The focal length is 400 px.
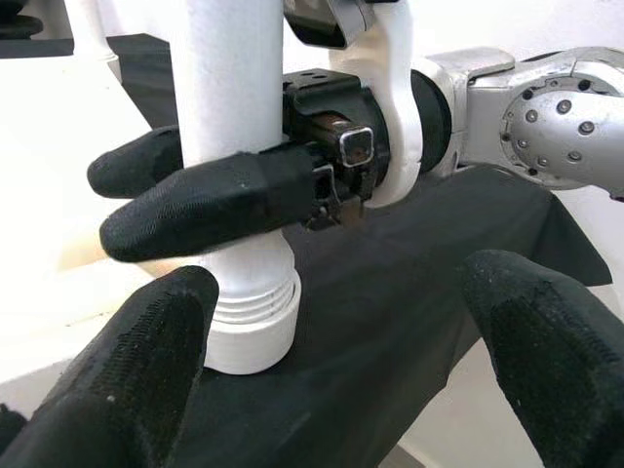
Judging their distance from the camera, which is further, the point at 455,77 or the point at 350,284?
the point at 350,284

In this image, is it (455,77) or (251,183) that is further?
(455,77)

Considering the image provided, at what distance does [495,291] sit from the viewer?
0.084 metres

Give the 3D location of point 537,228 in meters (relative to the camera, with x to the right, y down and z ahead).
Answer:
(0.224, -0.005, 0.398)

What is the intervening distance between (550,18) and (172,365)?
485 millimetres

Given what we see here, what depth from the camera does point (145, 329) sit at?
6.9cm

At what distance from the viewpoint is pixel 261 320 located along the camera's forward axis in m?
0.186

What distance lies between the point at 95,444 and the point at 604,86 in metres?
0.197

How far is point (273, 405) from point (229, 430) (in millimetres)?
23

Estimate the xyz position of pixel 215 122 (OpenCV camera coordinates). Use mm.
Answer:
(-30, -33, 119)

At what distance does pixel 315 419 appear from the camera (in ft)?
0.640

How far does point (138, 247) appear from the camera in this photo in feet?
0.344

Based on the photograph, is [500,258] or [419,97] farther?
[419,97]

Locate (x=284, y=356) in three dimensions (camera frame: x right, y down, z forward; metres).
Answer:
(-0.017, 0.066, 0.212)

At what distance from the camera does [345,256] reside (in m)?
0.294

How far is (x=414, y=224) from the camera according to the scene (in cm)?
34.1

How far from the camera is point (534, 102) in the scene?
0.557 feet

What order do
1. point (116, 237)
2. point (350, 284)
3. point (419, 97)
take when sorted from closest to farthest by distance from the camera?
point (116, 237), point (419, 97), point (350, 284)

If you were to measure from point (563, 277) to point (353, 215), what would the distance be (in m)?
0.076

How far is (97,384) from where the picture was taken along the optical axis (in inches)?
2.34

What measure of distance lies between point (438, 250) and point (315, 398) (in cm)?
16.6

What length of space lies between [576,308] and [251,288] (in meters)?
0.131

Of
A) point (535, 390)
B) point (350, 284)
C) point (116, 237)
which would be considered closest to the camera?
point (535, 390)
